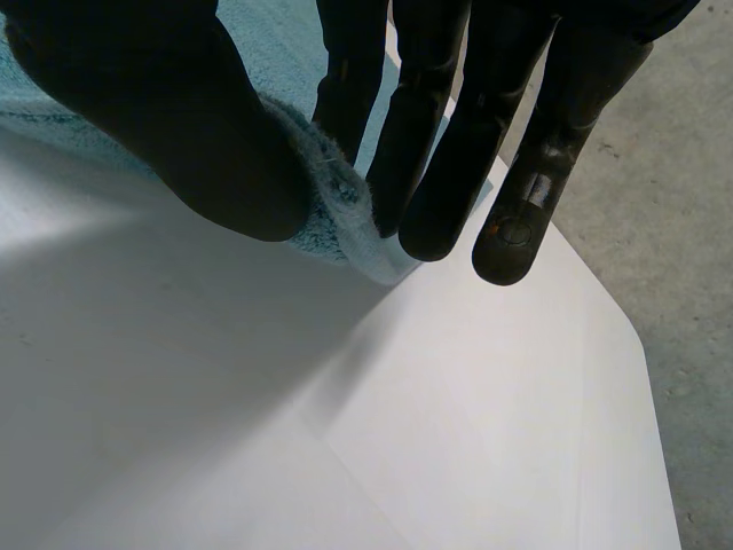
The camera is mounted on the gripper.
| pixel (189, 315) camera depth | 15.3 centimeters |
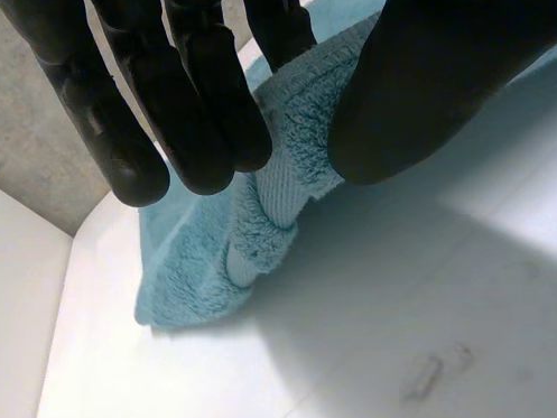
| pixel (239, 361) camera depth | 21.0 centimeters |
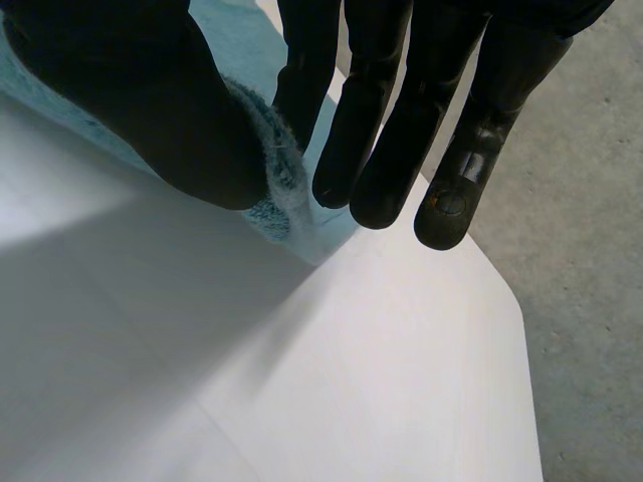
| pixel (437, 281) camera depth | 42.1 centimeters |
